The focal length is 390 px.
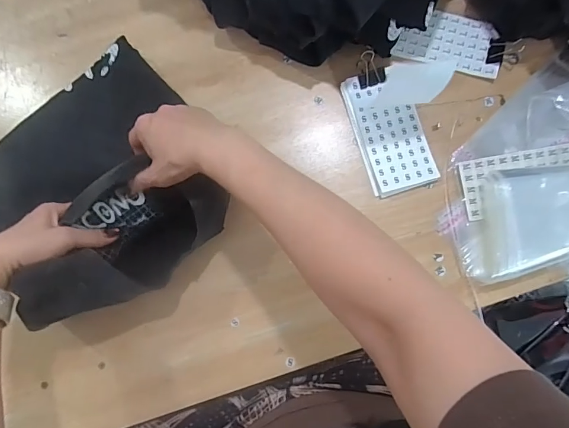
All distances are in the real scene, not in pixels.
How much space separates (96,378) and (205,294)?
151 millimetres

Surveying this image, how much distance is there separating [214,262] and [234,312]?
0.06 metres

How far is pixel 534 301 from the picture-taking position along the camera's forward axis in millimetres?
1101

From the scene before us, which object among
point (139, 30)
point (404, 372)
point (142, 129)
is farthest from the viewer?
point (139, 30)

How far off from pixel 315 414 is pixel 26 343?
327 millimetres

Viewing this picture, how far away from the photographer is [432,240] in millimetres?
436

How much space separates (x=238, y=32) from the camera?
48.9cm

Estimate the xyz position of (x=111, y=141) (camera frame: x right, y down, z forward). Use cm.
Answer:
(-19.7, -8.1, 45.2)

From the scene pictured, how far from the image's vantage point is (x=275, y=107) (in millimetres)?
472

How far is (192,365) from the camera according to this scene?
43.1 cm

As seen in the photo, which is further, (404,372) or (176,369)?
(176,369)

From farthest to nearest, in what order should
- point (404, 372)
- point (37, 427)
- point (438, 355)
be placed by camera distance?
point (37, 427), point (404, 372), point (438, 355)

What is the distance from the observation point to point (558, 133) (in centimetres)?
42.0

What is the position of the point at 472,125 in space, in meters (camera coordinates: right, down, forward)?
(0.217, -0.101, 0.453)

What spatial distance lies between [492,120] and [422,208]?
13.2 cm

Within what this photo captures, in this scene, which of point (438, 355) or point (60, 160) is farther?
point (60, 160)

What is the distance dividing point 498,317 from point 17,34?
4.057 ft

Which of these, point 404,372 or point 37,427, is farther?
point 37,427

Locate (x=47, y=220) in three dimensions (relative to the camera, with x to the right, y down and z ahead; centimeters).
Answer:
(-22.9, 0.7, 38.0)

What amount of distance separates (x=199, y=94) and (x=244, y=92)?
0.176ft

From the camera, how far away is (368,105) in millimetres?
457

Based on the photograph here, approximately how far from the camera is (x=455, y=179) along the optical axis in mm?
442

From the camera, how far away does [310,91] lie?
473 millimetres
